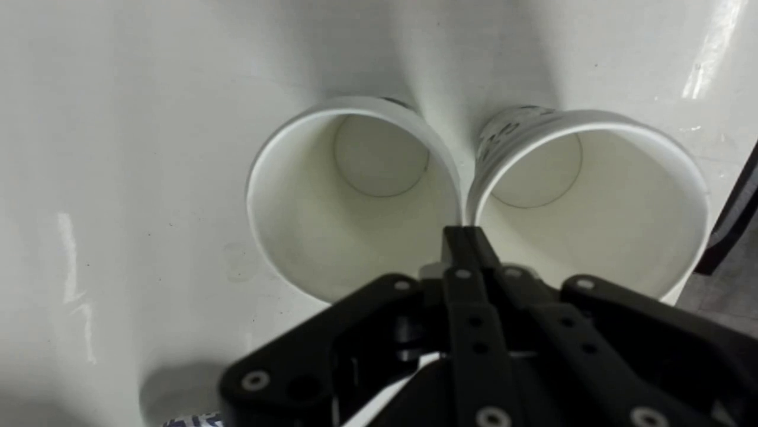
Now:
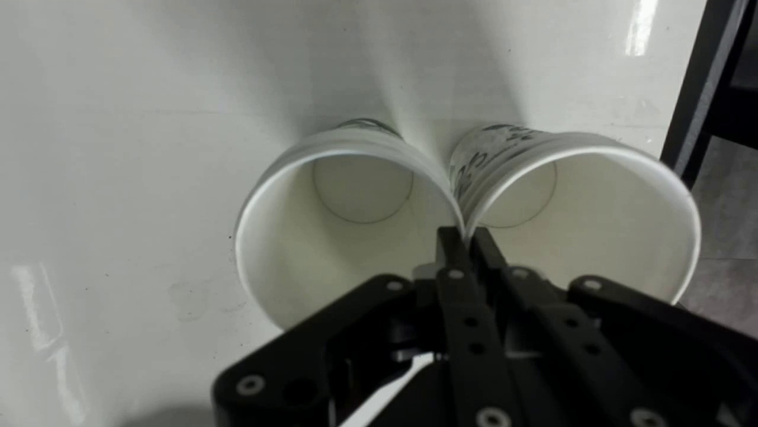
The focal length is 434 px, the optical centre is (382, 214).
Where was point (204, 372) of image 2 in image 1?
[240, 333]
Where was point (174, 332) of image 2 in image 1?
[221, 290]
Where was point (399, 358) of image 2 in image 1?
on the gripper
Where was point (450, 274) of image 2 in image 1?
on the gripper
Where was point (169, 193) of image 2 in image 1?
[242, 156]
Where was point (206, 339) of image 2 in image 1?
[250, 302]
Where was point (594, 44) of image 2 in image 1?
[682, 71]
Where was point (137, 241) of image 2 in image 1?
[203, 198]
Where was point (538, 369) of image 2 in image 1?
on the gripper
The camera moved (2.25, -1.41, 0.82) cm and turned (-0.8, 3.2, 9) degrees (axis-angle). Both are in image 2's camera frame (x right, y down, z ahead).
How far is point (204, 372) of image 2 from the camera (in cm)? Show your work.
In image 1: (240, 333)
Lens distortion: small
Corrected for the turn = (240, 333) rotated by (0.8, -3.2, -9) degrees = (234, 352)
Shift in x = 234 − 204 = 30 px
Pixels from centre = 234 − 382 = -148 px
Depth = (focal length × move right − pixels from centre × move ahead) ÷ shift = (434 × 2.25 − (-148) × 0.82) ÷ 30 = (976.5 − (-121.36)) ÷ 30 = 1097.86 ÷ 30 = 36.6 cm
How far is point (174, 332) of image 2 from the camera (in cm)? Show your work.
In image 1: (221, 290)
Lens distortion: small
Corrected for the turn = (221, 290) rotated by (0.8, -3.2, -9) degrees = (207, 312)
Shift in x = 207 − 174 = 33 px
Pixels from centre = 207 − 382 = -175 px
Depth = (focal length × move right − pixels from centre × move ahead) ÷ shift = (434 × 2.25 − (-175) × 0.82) ÷ 33 = (976.5 − (-143.5)) ÷ 33 = 1120 ÷ 33 = 33.9 cm
